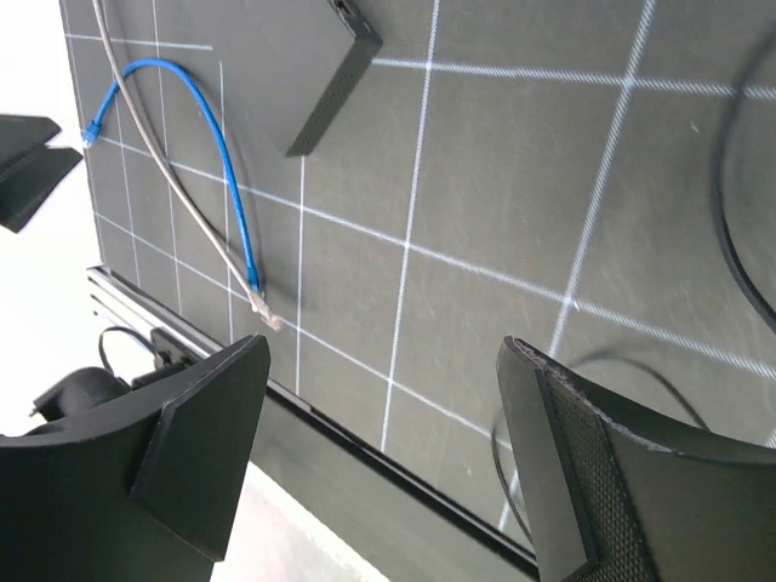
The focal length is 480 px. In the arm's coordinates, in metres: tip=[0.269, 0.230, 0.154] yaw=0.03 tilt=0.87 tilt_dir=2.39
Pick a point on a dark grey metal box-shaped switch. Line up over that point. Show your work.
Dark grey metal box-shaped switch: pixel (311, 47)
Where the gripper would land: (556, 264)
Error right in the picture ≈ -0.154 m
Error up in the picture ≈ 0.117 m
Picture right, in the arm's axes = (cos(yaw), sin(yaw)) = (cos(0.03), sin(0.03)) = (1.000, 0.030)
Picture up, in the arm's axes = (-sin(yaw), cos(yaw)) = (-0.030, 1.000)
Move = error right × picture right + error up × picture up = -0.154 × (1.000, 0.030) + 0.117 × (-0.030, 1.000) = (-0.158, 0.112) m
New position = tip + move = (0.269, 0.230) + (-0.158, 0.112) = (0.111, 0.342) m
Length of the move = √((-0.158)² + 0.112²) = 0.194 m
Lined up already (within 0.02 m)? 0.194 ≥ 0.02, so no
